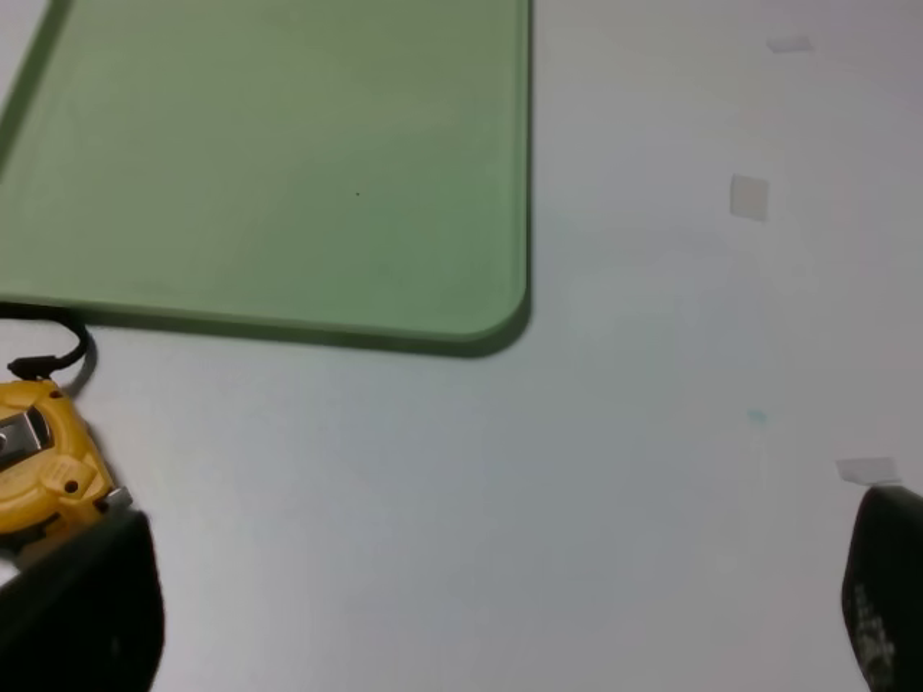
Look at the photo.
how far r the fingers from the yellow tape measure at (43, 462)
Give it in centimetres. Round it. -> 27 centimeters
